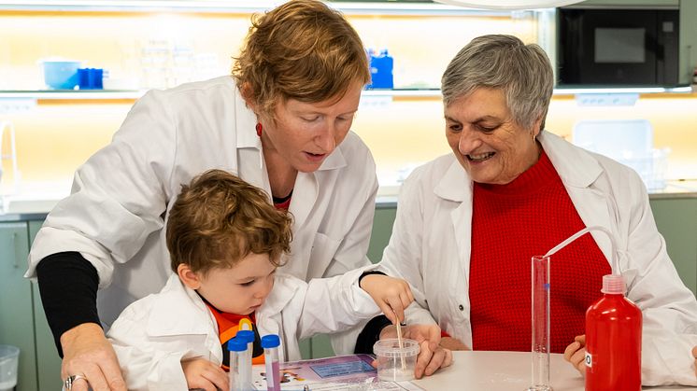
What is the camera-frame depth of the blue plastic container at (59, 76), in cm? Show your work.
Edges: (42, 65), (80, 65)
Real size across the line of sight ≈ 18.1 cm
Size in the image = 80 − 42 = 38 px
Focal length ≈ 810 px
Distance = focal length × real size ÷ size in the image = 810 × 18.1 ÷ 38 = 385.8 cm
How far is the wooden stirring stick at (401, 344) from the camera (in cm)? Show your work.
Edges: (397, 320), (403, 369)
Real size across the line of sight ≈ 9.5 cm
Size in the image = √((403 − 397)² + (369 − 320)²) = 49 px
Distance = focal length × real size ÷ size in the image = 810 × 9.5 ÷ 49 = 157.0 cm
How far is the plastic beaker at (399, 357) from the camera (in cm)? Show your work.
Edges: (373, 351), (419, 351)
Real size across the line of sight ≈ 8.9 cm
Size in the image = 419 − 373 = 46 px
Distance = focal length × real size ÷ size in the image = 810 × 8.9 ÷ 46 = 156.7 cm
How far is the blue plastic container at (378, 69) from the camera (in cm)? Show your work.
Edges: (381, 50), (381, 89)
Real size across the line of sight ≈ 19.9 cm
Size in the image = 89 − 50 = 39 px
Distance = focal length × real size ÷ size in the image = 810 × 19.9 ÷ 39 = 413.3 cm
